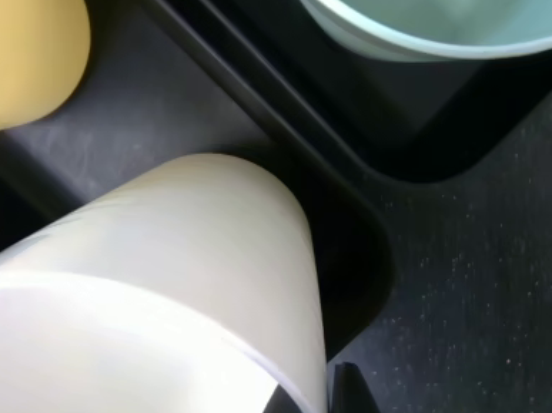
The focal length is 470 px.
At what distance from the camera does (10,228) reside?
16.3 centimetres

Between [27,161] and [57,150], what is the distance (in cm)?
1.1

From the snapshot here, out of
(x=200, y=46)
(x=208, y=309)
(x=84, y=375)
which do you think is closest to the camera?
(x=208, y=309)

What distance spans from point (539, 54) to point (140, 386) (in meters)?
0.15

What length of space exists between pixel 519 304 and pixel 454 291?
2.5 centimetres

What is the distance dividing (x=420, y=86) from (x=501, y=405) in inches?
4.93

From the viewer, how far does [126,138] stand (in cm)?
15.5

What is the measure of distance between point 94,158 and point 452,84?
4.63 inches

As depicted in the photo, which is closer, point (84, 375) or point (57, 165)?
point (84, 375)

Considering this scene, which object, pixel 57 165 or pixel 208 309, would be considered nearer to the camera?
pixel 208 309

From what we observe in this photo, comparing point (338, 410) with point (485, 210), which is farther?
point (485, 210)

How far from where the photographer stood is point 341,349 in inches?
6.60

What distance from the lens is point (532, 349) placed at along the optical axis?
0.538 ft

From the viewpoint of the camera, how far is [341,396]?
0.08 meters

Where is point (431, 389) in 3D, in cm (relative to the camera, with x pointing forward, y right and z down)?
(17.0, 5.9, 7.0)

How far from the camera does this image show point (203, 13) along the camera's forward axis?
0.15m

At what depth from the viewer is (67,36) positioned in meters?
0.13

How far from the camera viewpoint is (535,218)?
0.15m

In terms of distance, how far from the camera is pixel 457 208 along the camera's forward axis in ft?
0.50

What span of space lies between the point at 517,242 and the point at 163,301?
0.442 ft

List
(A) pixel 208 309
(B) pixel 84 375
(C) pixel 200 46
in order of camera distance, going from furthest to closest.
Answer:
(C) pixel 200 46 > (B) pixel 84 375 > (A) pixel 208 309

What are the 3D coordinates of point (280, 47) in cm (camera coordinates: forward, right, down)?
(14.6, 0.2, -4.9)

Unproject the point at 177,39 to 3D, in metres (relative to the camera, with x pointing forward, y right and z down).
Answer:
(0.148, -0.030, -0.051)
